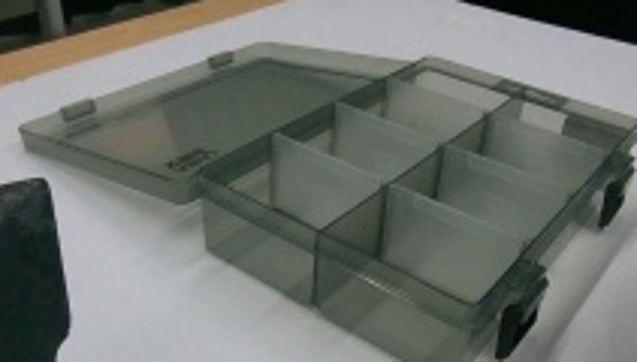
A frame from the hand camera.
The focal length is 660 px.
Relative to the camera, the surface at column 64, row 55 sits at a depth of 53.1 cm.
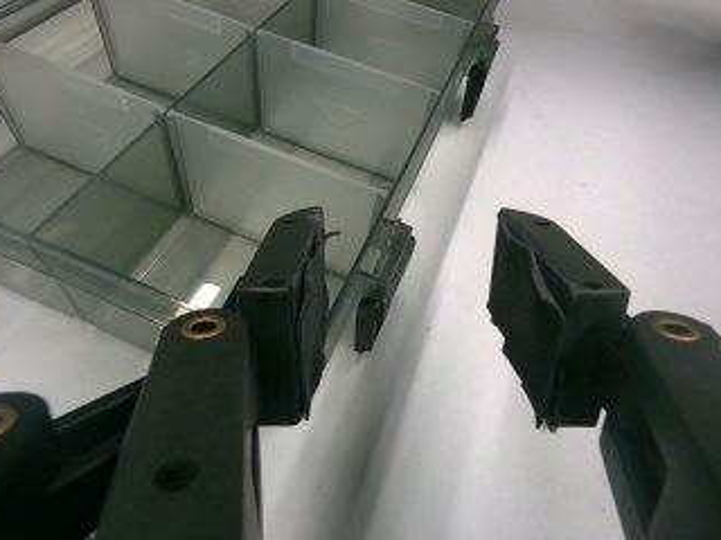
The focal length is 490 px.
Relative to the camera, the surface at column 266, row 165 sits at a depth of 13.0 cm.
